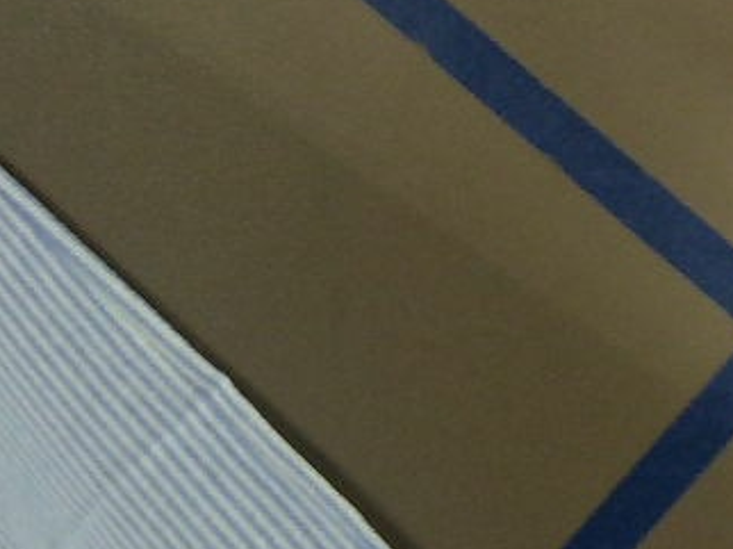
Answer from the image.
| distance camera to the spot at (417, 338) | 19.7 centimetres |
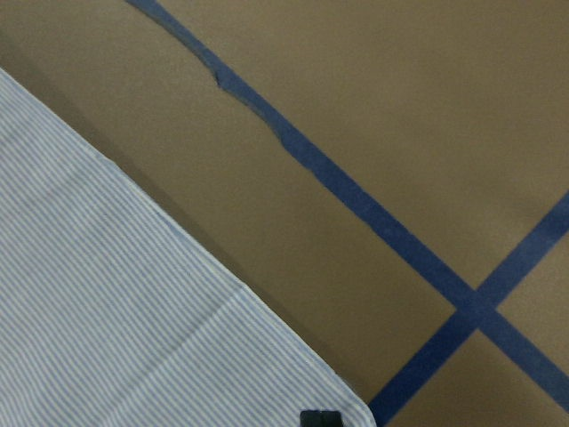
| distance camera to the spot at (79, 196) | 18.5 centimetres |
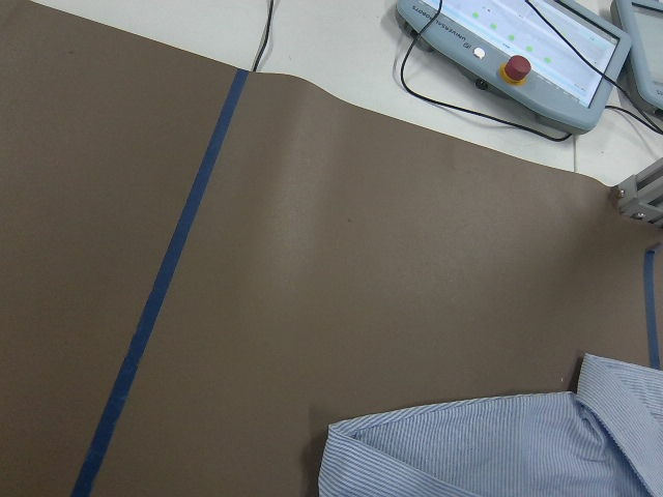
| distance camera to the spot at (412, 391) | 34.5 centimetres |
